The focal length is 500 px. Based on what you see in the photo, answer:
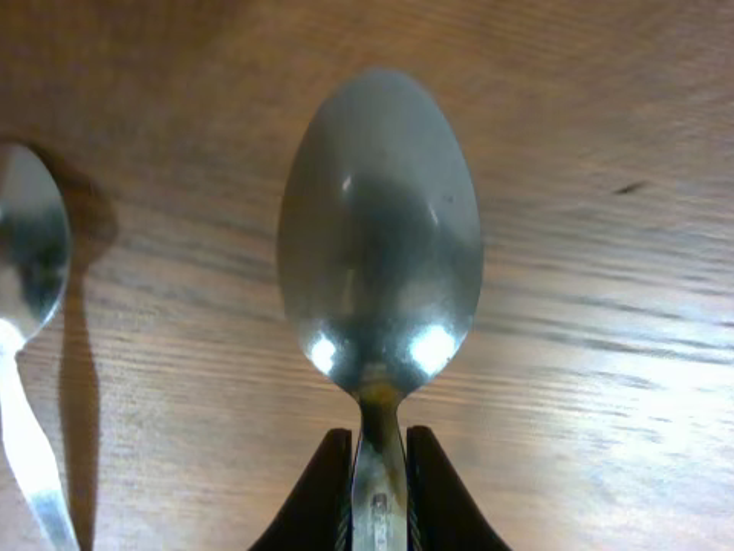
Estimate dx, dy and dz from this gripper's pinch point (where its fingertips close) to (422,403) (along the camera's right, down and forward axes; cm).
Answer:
(1.3, 0.0, 3.8)

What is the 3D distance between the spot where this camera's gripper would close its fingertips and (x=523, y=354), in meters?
0.051

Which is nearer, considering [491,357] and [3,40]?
[3,40]

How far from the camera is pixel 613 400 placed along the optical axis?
0.433ft

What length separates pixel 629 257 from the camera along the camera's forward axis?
0.114 m

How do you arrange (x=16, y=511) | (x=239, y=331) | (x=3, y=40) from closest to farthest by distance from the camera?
(x=3, y=40) < (x=239, y=331) < (x=16, y=511)

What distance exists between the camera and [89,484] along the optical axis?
146mm

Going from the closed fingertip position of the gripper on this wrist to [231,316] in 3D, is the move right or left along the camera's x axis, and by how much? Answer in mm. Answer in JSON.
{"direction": "left", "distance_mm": 35}

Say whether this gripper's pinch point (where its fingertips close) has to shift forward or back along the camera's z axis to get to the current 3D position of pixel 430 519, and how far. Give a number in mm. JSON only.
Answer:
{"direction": "back", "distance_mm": 35}

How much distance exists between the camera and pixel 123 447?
0.460ft

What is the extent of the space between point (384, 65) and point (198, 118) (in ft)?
0.128

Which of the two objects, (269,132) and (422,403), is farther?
(422,403)

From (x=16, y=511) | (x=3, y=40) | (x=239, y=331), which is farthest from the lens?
(x=16, y=511)

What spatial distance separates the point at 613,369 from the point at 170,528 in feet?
0.458

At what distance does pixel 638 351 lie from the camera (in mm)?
125

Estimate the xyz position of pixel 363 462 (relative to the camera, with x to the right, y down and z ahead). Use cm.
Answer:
(-0.1, 3.3, 8.7)

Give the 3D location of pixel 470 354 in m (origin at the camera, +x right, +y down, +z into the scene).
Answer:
(0.026, 0.020, 0.126)

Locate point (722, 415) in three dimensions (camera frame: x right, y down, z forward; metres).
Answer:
(0.100, 0.039, 0.135)

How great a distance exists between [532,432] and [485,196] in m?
0.071

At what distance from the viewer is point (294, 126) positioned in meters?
0.102

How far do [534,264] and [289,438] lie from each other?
0.265 feet

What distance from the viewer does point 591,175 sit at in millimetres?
106

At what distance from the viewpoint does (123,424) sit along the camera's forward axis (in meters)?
0.136

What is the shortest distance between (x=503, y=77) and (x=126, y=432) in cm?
13.1

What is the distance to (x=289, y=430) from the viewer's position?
0.137m

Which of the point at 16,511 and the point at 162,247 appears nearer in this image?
the point at 162,247

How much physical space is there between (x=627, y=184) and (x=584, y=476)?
89mm
